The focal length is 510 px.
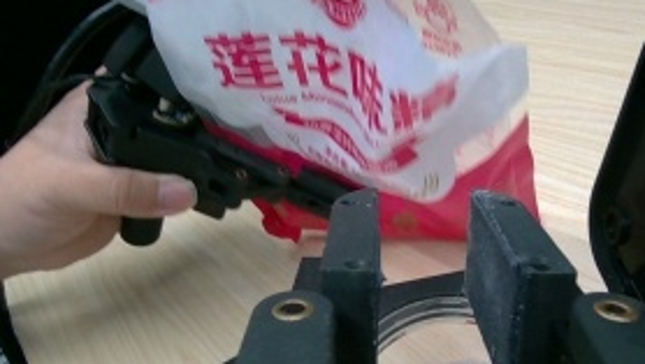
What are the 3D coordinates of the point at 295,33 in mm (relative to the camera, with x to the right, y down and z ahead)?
(-8, -51, 177)

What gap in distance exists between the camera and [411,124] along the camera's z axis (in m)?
0.180

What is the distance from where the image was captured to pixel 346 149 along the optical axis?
0.202m

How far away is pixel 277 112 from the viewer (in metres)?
0.206

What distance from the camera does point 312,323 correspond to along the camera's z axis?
6.8 cm

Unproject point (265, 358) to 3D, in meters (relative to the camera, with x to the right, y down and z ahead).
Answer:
(-0.007, 0.021, 0.061)

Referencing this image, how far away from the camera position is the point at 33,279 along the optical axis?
1.229 ft

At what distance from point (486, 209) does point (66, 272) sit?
1.153 ft

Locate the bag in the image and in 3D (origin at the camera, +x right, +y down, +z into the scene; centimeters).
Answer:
(330, 70), at (0.4, -3.9, 18.1)

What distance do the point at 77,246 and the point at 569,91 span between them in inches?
13.32

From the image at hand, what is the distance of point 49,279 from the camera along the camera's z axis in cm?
36.9

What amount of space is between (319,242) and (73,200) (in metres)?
0.134

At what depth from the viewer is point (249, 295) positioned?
29.5 centimetres

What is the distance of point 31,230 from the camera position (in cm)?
25.6

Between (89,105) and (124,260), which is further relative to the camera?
(124,260)

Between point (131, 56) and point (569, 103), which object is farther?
point (569, 103)

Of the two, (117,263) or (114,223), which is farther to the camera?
(117,263)
